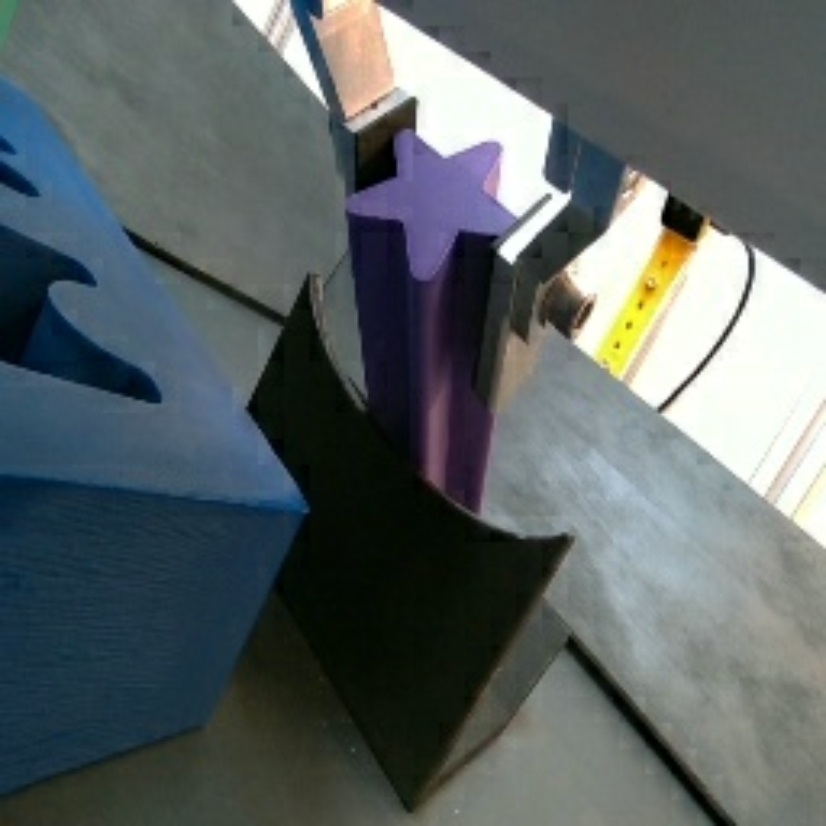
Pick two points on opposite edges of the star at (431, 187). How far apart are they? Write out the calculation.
True size ≈ 3.0 cm
Edges: (395, 153), (480, 233)
Size in the image = √((480 − 395)² + (233 − 153)²) = 117 px
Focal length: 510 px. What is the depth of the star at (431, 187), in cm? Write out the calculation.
Depth = focal length × true size ÷ size in the image = 510 × 3.0 ÷ 117 = 13.1 cm
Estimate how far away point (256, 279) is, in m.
0.459
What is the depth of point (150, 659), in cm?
9.5
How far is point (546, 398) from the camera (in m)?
0.455
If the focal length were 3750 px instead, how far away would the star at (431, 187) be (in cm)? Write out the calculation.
Depth = focal length × true size ÷ size in the image = 3750 × 3.0 ÷ 117 = 96.2 cm
